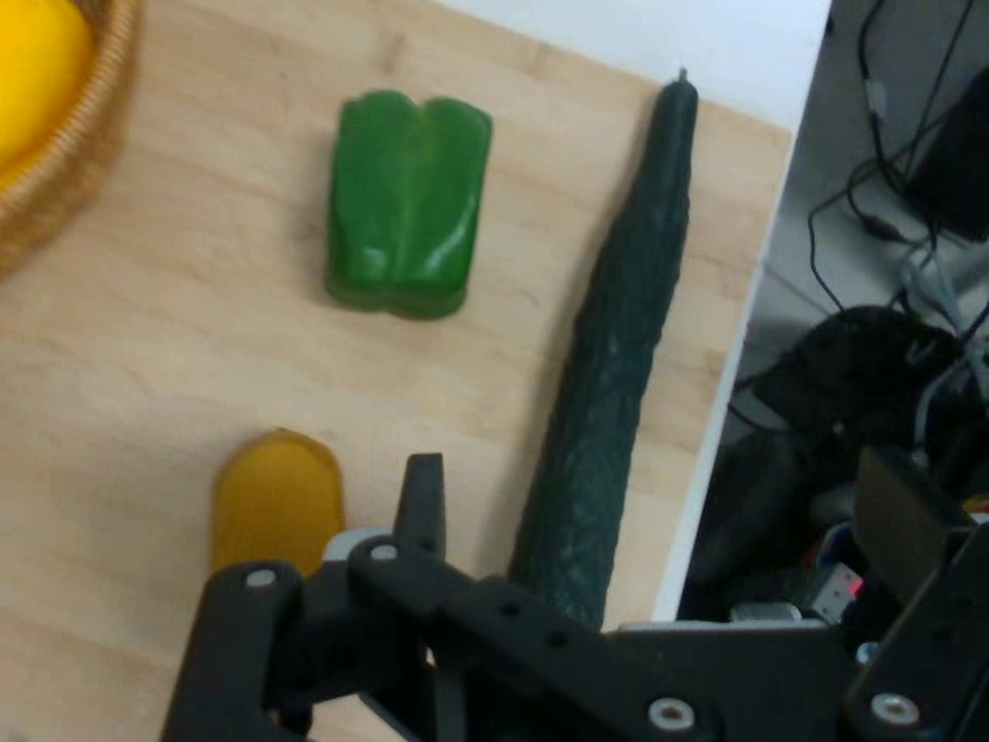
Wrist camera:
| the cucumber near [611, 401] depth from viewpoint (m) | 0.36 |
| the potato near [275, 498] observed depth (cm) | 32 |
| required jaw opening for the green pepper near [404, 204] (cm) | 6 |
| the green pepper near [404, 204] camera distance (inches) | 14 |
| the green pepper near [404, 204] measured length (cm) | 8 |
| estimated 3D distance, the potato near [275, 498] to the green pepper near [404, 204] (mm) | 116 |
